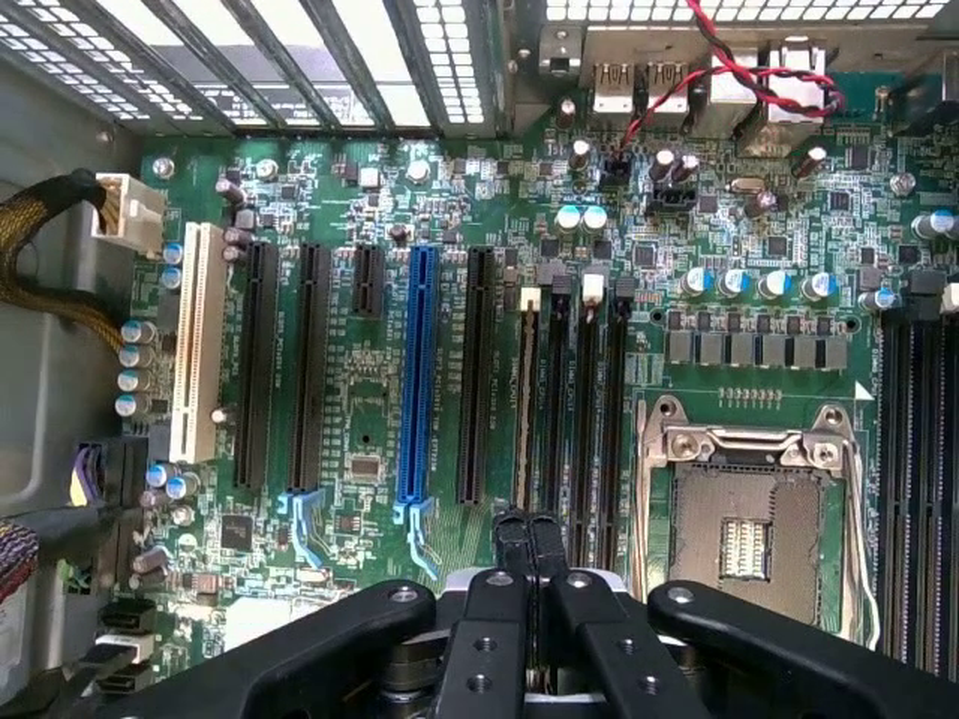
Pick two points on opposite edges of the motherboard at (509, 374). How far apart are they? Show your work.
Physical span ~ 27.2 cm
Edge pixels: (122, 391), (881, 359)
Span in the image = sqrt((881 - 122)**2 + (391 - 359)**2) = 760 px
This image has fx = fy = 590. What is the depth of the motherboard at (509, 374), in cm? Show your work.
Distance from the camera = focal length * physical span / span in the image = 590 * 27.2 / 760 = 21.1 cm
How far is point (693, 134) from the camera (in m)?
0.207
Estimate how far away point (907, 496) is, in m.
0.197
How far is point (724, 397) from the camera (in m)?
0.205
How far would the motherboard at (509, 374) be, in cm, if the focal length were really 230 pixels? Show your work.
Distance from the camera = focal length * physical span / span in the image = 230 * 27.2 / 760 = 8.2 cm
